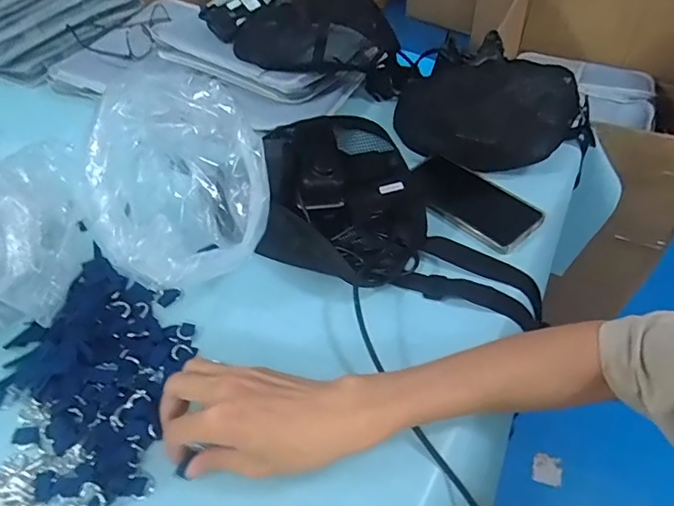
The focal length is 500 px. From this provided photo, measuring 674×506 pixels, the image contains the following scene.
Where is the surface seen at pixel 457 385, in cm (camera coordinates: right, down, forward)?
(9.2, 10.1, 38.2)

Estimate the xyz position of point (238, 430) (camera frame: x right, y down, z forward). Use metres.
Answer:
(-0.068, 0.123, 0.347)

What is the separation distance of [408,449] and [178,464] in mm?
183

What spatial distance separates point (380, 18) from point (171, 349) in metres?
0.54

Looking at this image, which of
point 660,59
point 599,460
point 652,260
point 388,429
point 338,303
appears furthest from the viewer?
point 660,59

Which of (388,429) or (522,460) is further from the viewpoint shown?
(522,460)

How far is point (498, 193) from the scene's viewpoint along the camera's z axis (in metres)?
0.61

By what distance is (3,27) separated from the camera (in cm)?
78.5

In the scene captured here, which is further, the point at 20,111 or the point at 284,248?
the point at 20,111

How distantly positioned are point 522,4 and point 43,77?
1.07 m

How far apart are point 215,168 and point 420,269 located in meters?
0.24

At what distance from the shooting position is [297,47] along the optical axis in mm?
720

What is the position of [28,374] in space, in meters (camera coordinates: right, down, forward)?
(-0.282, 0.111, 0.457)

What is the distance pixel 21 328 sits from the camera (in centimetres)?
48.7

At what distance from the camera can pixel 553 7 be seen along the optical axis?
1.20 m

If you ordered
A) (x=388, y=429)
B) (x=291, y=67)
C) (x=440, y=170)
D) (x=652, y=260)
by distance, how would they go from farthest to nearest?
(x=652, y=260) > (x=291, y=67) > (x=440, y=170) > (x=388, y=429)

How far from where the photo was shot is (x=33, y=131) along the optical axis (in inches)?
30.72

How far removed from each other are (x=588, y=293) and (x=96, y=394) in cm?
84.6

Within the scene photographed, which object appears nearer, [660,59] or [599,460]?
[599,460]

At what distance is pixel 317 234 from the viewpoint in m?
0.51

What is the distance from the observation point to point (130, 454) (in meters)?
0.40

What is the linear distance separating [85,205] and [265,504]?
0.33m

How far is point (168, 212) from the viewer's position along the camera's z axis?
0.54m
